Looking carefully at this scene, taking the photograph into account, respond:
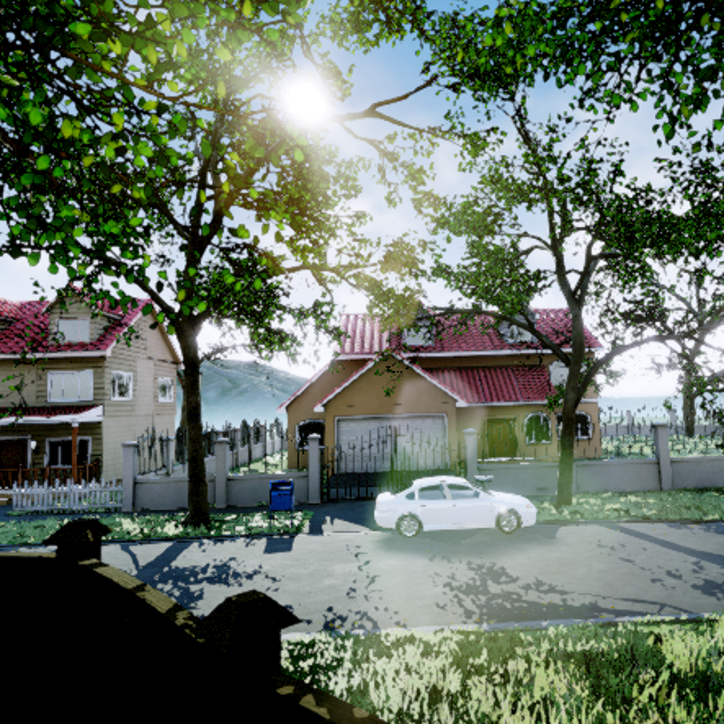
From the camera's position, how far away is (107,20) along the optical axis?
13.0 feet

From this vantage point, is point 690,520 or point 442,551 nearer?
point 442,551

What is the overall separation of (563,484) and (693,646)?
10287 millimetres

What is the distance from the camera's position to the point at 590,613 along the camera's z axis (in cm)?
860

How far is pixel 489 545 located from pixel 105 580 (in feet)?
37.5

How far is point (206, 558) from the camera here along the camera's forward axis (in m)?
13.5

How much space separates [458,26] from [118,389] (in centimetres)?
2204

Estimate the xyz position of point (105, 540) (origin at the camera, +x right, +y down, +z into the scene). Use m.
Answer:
(-7.37, 5.18, 16.14)

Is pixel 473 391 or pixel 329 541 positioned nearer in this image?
pixel 329 541

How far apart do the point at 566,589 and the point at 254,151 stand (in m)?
9.37

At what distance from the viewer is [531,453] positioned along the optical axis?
2731 cm

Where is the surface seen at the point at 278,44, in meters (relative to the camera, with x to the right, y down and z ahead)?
(-1.75, -6.89, 11.41)

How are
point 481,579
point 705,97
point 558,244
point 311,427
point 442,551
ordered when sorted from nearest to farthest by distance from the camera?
point 705,97, point 481,579, point 442,551, point 558,244, point 311,427

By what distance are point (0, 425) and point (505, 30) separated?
89.0ft

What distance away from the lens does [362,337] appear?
32.1 metres

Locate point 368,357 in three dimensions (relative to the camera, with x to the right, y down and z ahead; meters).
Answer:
(0.51, -0.29, 29.76)

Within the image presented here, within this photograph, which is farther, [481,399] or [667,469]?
[481,399]

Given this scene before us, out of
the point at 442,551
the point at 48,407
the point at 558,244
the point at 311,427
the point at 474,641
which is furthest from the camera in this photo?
the point at 311,427

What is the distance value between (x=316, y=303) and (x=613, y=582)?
14.6m

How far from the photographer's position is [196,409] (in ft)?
56.7

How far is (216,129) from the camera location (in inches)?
588

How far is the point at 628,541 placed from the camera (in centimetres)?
1264

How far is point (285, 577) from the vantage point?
11.5 meters
